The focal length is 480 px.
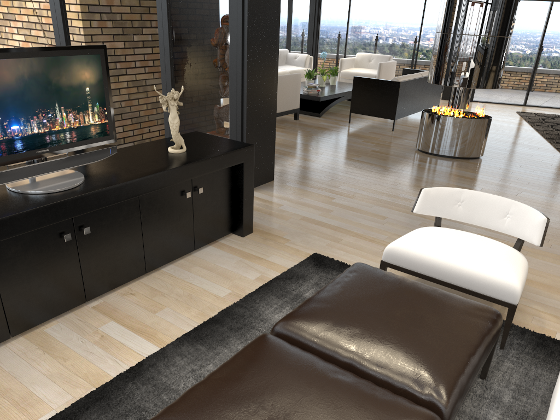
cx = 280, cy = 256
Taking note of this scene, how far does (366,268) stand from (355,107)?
5973mm

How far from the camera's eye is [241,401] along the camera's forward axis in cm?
165

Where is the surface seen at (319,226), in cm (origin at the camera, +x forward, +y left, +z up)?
(420, -35, 26)

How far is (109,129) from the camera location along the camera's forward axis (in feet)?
9.74

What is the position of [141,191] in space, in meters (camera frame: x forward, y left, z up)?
(2.93, 0.84, 0.40)

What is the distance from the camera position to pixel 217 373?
181 centimetres

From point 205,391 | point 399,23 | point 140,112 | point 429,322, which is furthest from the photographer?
point 399,23

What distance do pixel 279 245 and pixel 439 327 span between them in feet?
6.31

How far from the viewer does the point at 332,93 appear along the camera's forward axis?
8602 mm

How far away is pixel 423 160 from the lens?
20.5 ft

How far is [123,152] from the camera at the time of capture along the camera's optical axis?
3.36 m

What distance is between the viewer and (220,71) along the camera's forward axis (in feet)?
14.0

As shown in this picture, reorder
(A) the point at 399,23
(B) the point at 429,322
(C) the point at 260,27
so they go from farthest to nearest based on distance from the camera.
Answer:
(A) the point at 399,23 > (C) the point at 260,27 > (B) the point at 429,322

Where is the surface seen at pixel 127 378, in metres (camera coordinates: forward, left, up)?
(2.40, 0.76, -0.60)

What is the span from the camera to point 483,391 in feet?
7.97

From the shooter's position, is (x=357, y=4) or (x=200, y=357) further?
(x=357, y=4)

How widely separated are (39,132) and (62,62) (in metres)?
0.40

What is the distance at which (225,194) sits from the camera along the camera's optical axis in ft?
12.2

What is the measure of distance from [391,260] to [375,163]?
132 inches

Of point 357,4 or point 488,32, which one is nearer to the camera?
point 488,32

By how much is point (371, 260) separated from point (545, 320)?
1.22 m

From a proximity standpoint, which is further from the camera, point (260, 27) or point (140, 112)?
point (260, 27)

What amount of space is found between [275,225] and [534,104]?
8.89 metres
